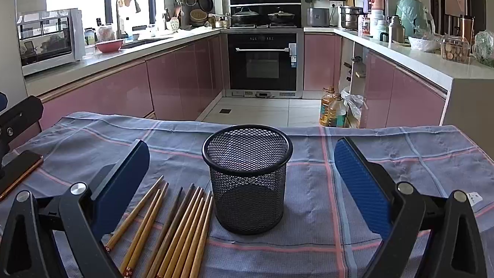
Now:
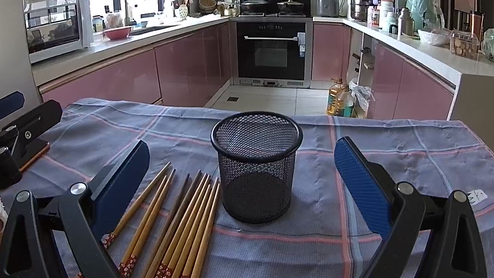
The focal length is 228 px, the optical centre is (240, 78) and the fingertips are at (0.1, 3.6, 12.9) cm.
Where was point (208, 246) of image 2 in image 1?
[203, 258]
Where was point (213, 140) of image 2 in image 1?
[204, 154]
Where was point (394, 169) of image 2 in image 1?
[391, 173]
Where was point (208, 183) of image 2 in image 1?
[201, 196]
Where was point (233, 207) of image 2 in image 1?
[226, 219]
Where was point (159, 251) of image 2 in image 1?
[155, 263]
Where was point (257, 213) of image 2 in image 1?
[250, 224]
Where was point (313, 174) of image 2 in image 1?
[305, 185]
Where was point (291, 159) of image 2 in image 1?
[282, 171]
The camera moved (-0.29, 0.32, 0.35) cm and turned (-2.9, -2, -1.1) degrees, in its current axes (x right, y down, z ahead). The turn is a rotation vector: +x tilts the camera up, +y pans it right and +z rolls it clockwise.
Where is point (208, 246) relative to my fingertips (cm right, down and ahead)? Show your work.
Same point in image 1: (203, 258)
Lens distortion: too large to triangulate
Depth by eye ≈ 18.2 cm
Right of the camera ≈ -3.1 cm
Down from the camera ≈ 16.9 cm
Offset = (right, down, depth) - fingertips = (-3.1, 16.9, 18.2) - (0.1, 3.6, 12.9) = (-3.2, 13.3, 5.3) cm
Would the fingertips close on that exact spot? no
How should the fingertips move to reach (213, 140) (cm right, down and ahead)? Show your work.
Same point in image 1: (204, 154)
Lens distortion: small
With the camera's turn undone = (204, 154) rotated by (2.9, 2, 1.1) degrees = (211, 140)
Parallax in x = 211 - 213 = -2 px, too small to triangulate
Depth by eye ≈ 20.8 cm
Right of the camera = (x - centre x) * depth / focal length = (213 - 240) * 20.8 / 228 = -2.5 cm
Down from the camera = (y - centre y) * depth / focal length = (140 - 78) * 20.8 / 228 = 5.7 cm
Offset = (right, down, depth) - fingertips = (-2.5, 5.7, 20.8) - (0.1, 3.6, 12.9) = (-2.6, 2.1, 7.9) cm
Would the fingertips close on that exact spot? no
